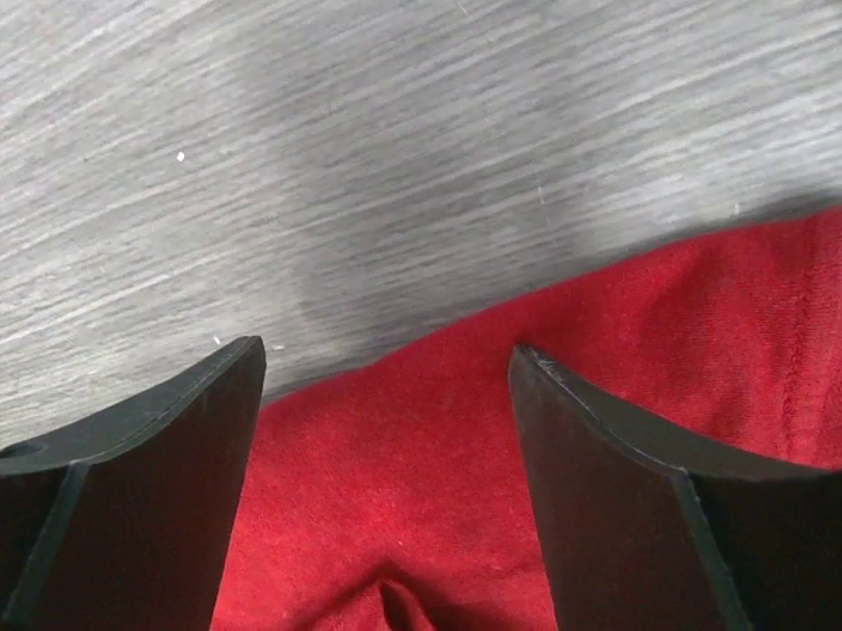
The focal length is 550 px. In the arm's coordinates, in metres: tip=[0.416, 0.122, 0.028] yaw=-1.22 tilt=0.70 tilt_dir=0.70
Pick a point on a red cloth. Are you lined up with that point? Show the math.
Red cloth: at (384, 517)
Spot straight below the gripper: (393, 349)
Offset right in the image: about -0.002 m
Offset up in the image: about -0.056 m
Image right, in the arm's axes = (cos(yaw), sin(yaw)) = (cos(-1.22), sin(-1.22)) = (0.344, -0.939)
Image up, in the arm's axes = (-sin(yaw), cos(yaw)) = (0.939, 0.344)
Move = offset right * image right + offset up * image up = -0.002 * (0.344, -0.939) + (-0.056) * (0.939, 0.344) = (-0.053, -0.017) m
Goal = tip + move = (0.416, 0.122) + (-0.053, -0.017) = (0.363, 0.105) m
Distance to move = sqrt((-0.053)^2 + (-0.017)^2) = 0.056 m
Lined up (within 0.02 m)? 0.056 >= 0.02, so no
